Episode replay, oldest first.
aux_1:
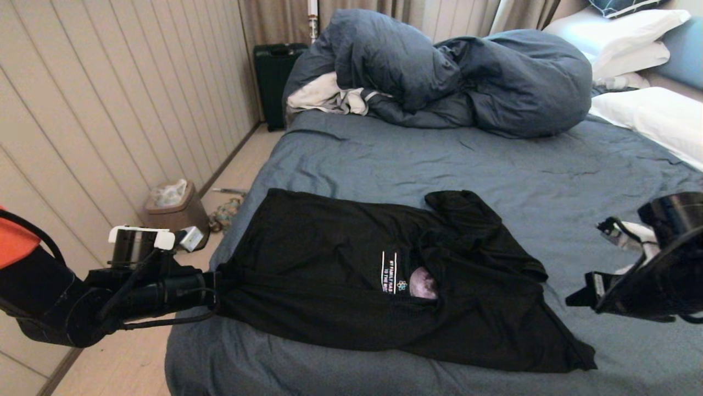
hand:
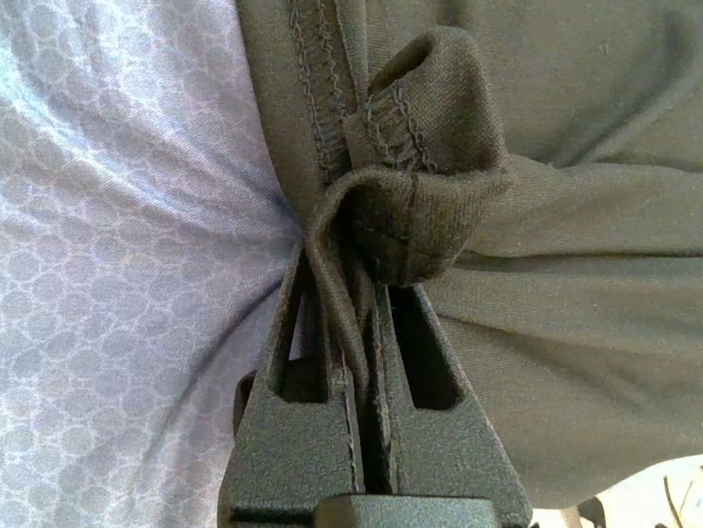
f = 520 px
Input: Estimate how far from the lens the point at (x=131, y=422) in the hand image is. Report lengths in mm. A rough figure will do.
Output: 118 millimeters
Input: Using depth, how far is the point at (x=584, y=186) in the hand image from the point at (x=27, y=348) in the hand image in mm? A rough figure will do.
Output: 154 millimeters
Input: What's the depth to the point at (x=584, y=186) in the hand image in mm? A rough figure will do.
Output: 159 millimeters
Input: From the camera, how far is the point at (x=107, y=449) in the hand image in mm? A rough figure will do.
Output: 117 millimeters
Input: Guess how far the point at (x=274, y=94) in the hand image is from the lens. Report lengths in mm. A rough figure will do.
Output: 112 millimeters
